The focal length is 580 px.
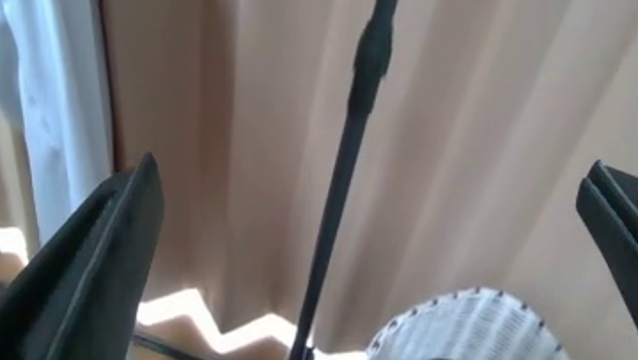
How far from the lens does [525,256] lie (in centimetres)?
93.1

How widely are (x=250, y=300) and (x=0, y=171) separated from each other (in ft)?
1.67

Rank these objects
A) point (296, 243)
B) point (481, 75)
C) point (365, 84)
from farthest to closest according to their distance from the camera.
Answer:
point (296, 243), point (481, 75), point (365, 84)

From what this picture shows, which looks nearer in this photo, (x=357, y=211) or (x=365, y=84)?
(x=365, y=84)

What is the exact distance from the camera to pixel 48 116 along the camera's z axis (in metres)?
0.53

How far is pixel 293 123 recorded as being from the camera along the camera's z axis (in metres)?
0.88

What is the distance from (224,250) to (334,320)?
0.863 ft

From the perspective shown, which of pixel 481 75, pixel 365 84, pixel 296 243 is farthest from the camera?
pixel 296 243

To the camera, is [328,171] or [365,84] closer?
[365,84]

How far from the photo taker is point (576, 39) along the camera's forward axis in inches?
27.47

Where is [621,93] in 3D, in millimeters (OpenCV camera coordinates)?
(387, -111, 727)

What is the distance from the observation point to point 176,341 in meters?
1.11

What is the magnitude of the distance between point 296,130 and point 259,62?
0.12m

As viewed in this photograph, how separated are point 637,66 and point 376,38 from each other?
38.2 cm

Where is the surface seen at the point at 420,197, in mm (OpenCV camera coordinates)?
(160, 28, 899)

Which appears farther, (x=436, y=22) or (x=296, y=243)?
(x=296, y=243)

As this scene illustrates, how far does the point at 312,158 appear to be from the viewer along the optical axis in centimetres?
90.6

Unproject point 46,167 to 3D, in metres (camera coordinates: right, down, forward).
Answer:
(-0.262, -0.012, 0.560)

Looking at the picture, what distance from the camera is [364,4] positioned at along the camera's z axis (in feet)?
2.40

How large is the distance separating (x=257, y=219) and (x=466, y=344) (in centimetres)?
41.4

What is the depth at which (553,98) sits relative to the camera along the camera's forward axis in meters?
0.75

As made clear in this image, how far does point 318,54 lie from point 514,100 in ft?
0.89

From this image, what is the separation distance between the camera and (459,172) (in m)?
0.85
